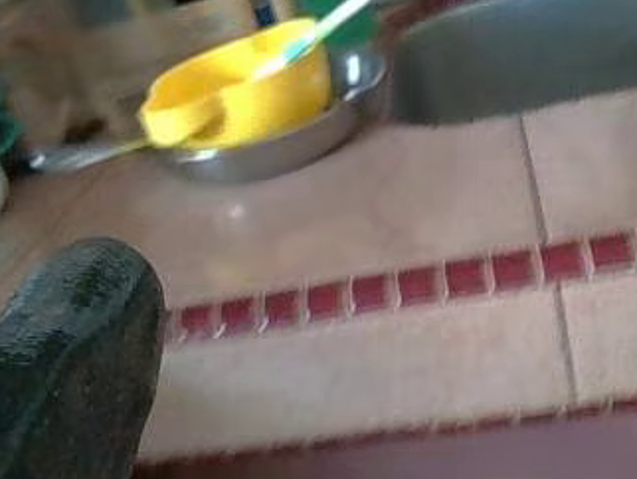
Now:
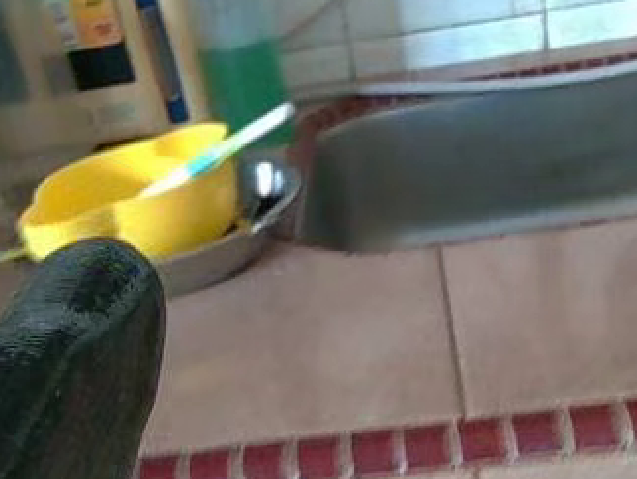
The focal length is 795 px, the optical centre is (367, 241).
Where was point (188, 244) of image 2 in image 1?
[291, 121]
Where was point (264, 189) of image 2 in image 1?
[353, 77]
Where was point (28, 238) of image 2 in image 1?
[149, 127]
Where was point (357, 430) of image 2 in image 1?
[450, 259]
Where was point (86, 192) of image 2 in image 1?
[194, 85]
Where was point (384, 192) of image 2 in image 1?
[466, 87]
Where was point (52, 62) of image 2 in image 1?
out of view
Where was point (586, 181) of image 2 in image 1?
out of view
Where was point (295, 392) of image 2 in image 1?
[394, 237]
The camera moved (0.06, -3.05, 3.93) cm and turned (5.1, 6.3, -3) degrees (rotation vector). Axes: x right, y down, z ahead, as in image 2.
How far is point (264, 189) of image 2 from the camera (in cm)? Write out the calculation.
Same point in image 1: (353, 77)
Lens distortion: small
Corrected for the turn = (353, 77) rotated by (-5.1, -6.3, 3) degrees = (273, 146)
Shift in y = 146 - 189 = -43 px
Pixels from centre = 146 - 241 = -95 px
Depth = (focal length * move down - pixels from centre * move ahead) / shift = (795 * (-3.05) - (-95) * 3.93) / (-43) = (-2424.75 - (-373.35)) / (-43) = -2051.4 / (-43) = 47.7 cm
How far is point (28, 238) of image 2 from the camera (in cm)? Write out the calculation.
Same point in image 1: (149, 127)
Lens distortion: small
Corrected for the turn = (149, 127) rotated by (-5.1, -6.3, 3) degrees = (59, 182)
Shift in y = 182 - 238 = -56 px
Pixels from centre = 182 - 241 = -59 px
Depth = (focal length * move down - pixels from centre * move ahead) / shift = (795 * (-3.05) - (-59) * 3.93) / (-56) = (-2424.75 - (-231.87)) / (-56) = -2192.88 / (-56) = 39.2 cm
